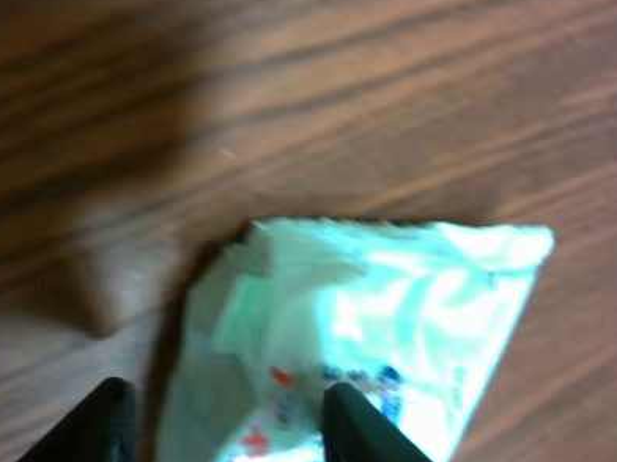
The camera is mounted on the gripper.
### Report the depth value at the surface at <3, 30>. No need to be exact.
Its depth is about 0.07 metres.

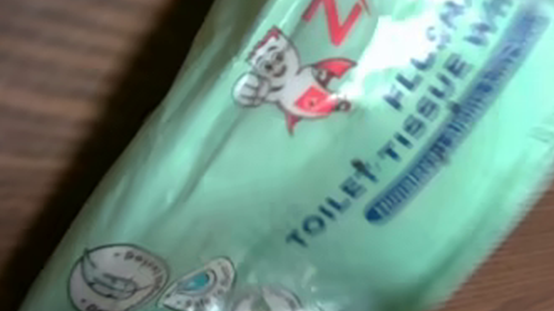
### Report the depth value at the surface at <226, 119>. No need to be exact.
Its depth is about 0.09 metres.

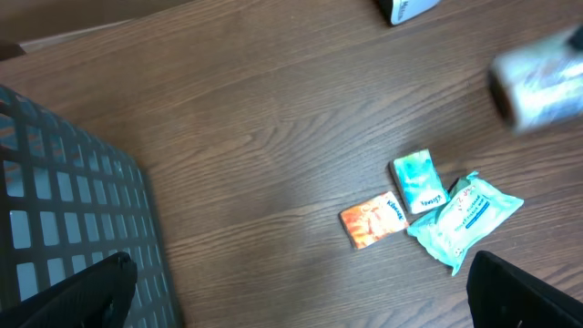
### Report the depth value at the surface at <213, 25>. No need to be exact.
Its depth is about 0.48 metres.

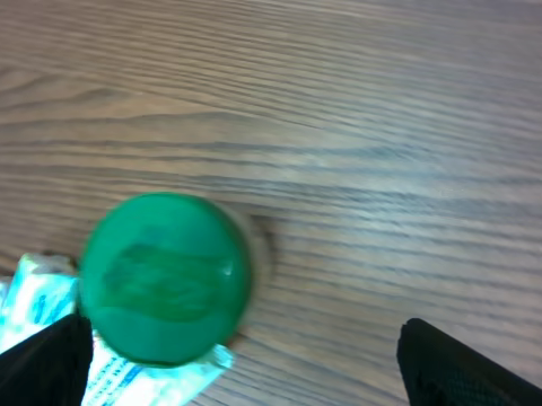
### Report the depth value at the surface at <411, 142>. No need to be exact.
Its depth is about 0.21 metres.

